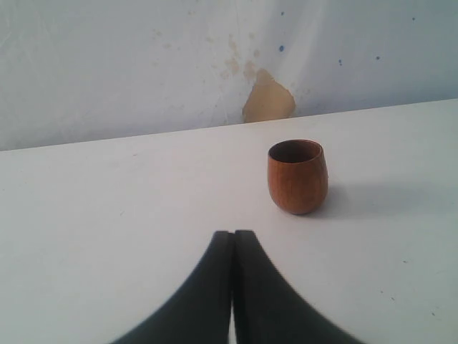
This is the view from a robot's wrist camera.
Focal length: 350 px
What width must the gripper clear to close on the wooden cup at (296, 166)? Answer in mm. -> 71
What's the camera depth reading for the wooden cup at (296, 166)? Answer in mm. -> 404
